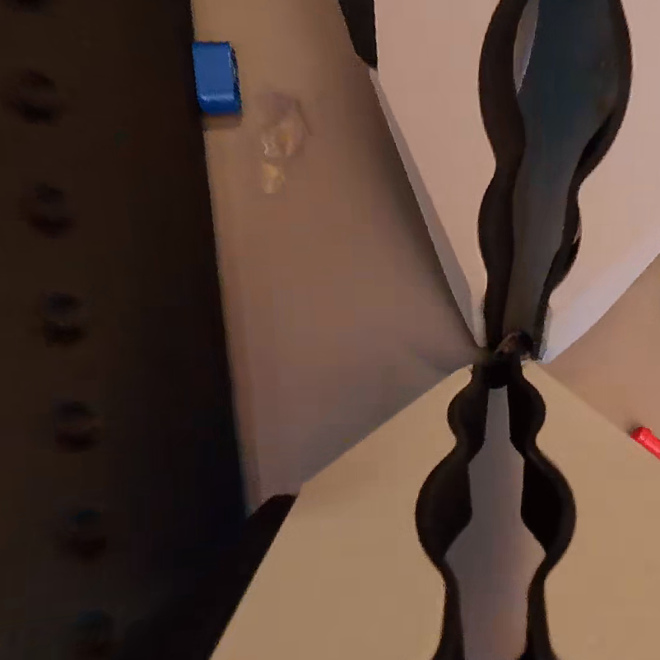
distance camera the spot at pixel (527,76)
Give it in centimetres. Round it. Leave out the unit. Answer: 17
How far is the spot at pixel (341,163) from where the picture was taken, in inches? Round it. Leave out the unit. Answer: 7
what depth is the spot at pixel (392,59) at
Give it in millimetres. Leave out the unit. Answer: 118
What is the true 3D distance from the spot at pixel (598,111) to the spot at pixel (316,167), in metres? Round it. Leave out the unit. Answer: 0.07
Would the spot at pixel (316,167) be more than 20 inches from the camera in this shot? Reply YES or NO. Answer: NO
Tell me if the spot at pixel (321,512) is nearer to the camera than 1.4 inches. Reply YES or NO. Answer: NO
